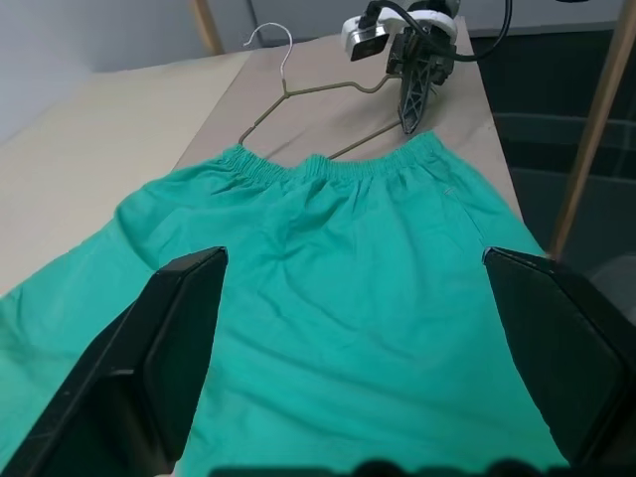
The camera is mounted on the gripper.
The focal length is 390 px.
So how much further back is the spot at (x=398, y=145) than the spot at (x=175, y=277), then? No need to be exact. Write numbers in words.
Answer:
three hundred forty-two millimetres
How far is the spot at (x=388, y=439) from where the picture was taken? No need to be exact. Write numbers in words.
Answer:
two hundred twelve millimetres
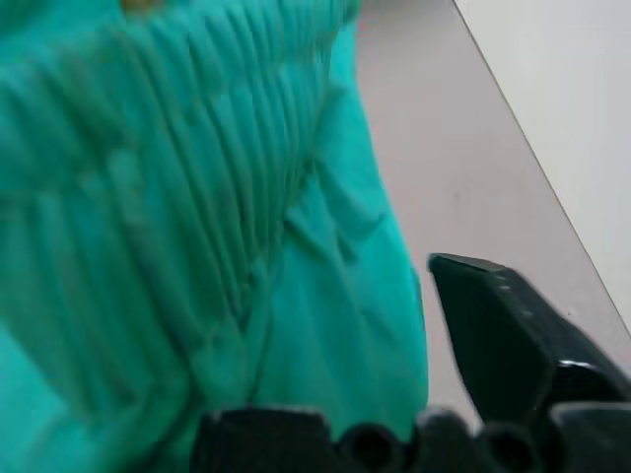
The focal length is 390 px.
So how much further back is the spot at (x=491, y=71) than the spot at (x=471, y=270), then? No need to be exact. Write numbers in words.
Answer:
one hundred eighty-nine millimetres
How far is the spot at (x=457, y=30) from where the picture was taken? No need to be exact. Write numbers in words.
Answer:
two hundred sixty-six millimetres
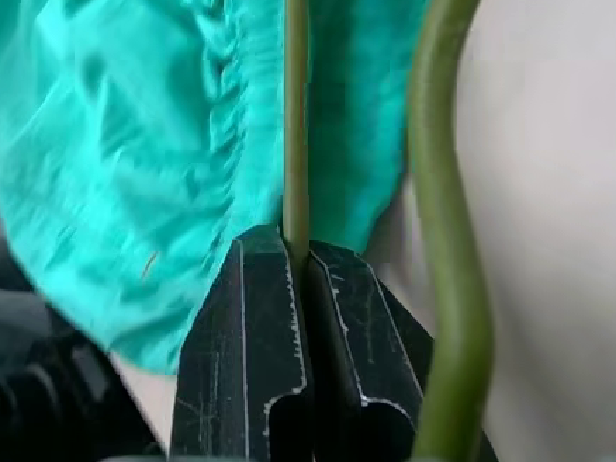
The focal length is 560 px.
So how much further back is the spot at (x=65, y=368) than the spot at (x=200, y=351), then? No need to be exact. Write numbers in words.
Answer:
two hundred seventy millimetres
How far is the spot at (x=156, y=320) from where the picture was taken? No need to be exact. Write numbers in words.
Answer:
one hundred fifty-six millimetres
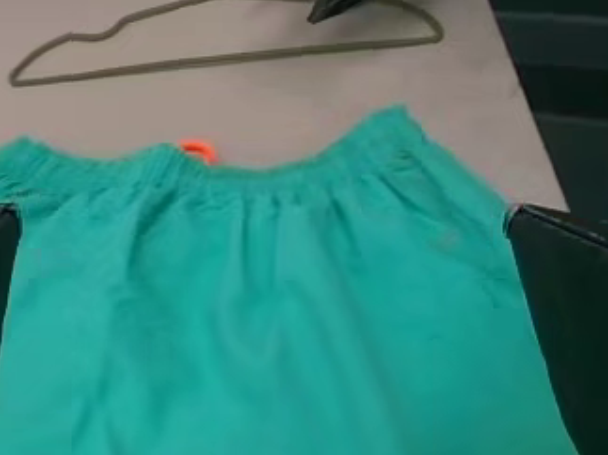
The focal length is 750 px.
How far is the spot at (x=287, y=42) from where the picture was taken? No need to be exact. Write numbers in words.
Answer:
four hundred sixty millimetres
